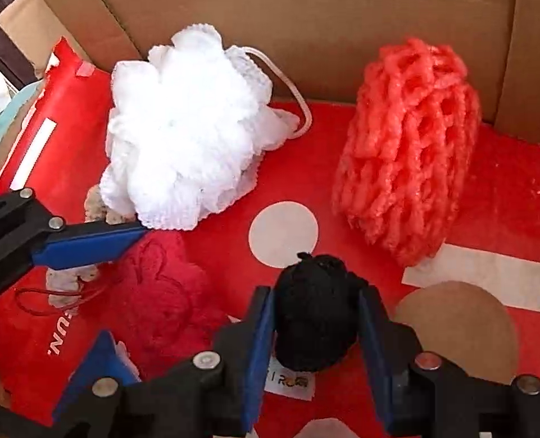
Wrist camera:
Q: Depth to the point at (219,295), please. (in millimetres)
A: 150 millimetres
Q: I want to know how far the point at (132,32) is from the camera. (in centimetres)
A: 18.0 centimetres
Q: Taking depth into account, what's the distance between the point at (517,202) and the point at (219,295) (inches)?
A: 5.4 inches
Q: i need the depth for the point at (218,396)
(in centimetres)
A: 7.3 centimetres
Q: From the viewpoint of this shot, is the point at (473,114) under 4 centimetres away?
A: no
